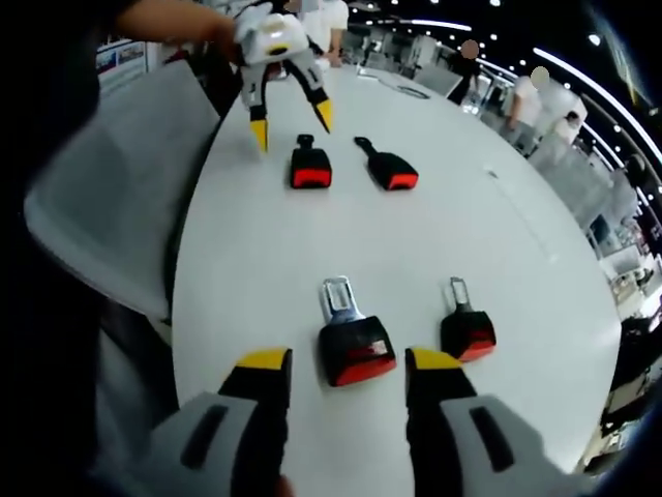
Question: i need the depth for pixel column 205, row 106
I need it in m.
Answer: In camera coordinates, pixel column 205, row 106 has a depth of 0.310 m.

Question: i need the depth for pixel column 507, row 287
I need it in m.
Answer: In camera coordinates, pixel column 507, row 287 has a depth of 0.227 m.

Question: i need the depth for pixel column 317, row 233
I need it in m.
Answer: In camera coordinates, pixel column 317, row 233 has a depth of 0.227 m.

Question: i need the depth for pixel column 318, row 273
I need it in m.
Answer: In camera coordinates, pixel column 318, row 273 has a depth of 0.201 m.

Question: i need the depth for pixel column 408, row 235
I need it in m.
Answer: In camera coordinates, pixel column 408, row 235 has a depth of 0.246 m.

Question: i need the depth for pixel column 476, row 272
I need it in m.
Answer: In camera coordinates, pixel column 476, row 272 has a depth of 0.232 m.

